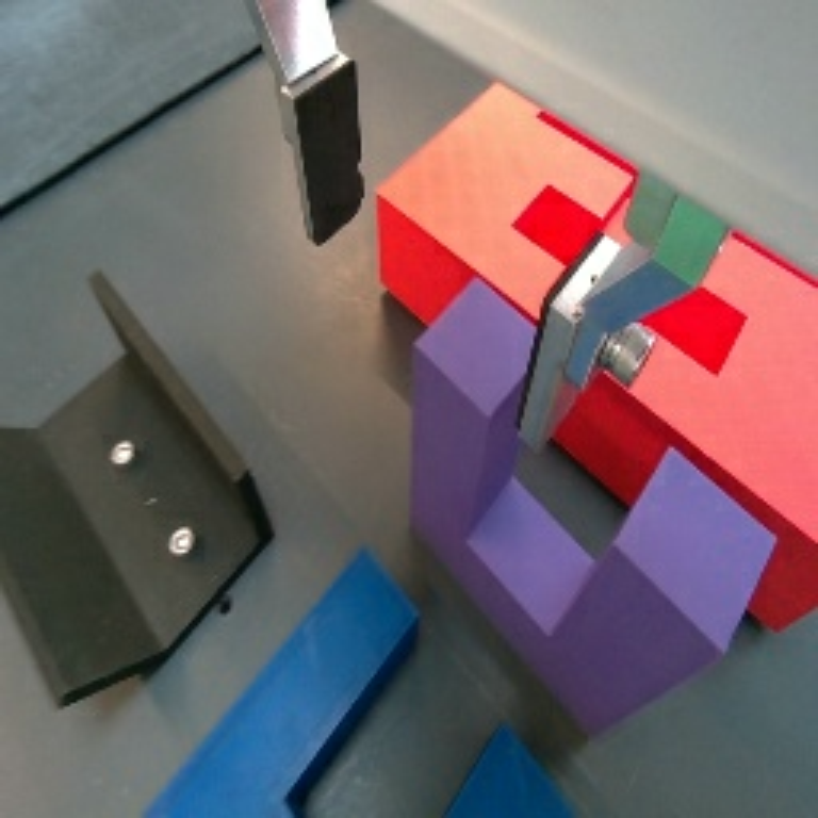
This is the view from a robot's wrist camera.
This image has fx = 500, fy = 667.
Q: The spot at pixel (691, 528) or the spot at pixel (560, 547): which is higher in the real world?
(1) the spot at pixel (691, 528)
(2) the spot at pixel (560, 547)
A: (1) the spot at pixel (691, 528)
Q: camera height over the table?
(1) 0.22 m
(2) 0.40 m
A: (1) 0.22 m
